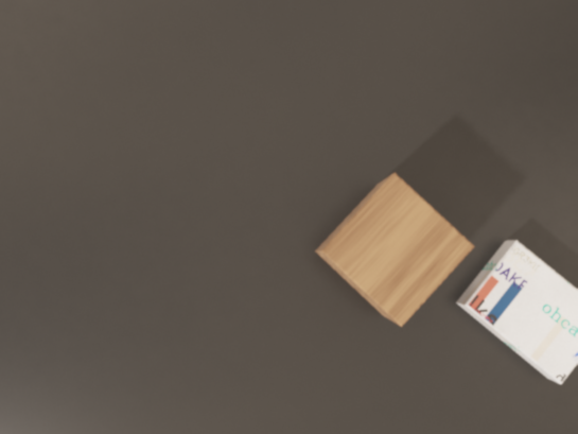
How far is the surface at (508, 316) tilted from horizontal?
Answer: 0°
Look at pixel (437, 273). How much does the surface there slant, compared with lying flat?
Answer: 0°
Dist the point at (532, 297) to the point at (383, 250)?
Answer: 8.0 cm
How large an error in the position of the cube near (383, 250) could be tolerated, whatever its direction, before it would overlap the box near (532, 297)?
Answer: 2.0 cm
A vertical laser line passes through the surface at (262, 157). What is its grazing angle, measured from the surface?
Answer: 90°
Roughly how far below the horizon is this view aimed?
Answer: 87°
